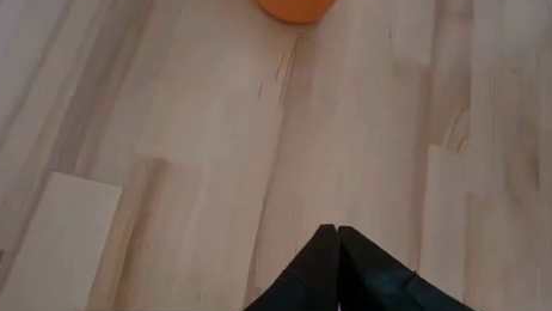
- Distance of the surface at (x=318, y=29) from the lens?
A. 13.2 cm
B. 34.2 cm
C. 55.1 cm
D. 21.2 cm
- B
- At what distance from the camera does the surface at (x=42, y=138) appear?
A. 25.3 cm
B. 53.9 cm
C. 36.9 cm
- A
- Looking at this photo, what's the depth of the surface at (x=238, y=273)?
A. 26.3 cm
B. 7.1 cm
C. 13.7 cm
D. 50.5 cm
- A
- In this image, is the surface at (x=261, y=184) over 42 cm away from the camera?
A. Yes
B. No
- B
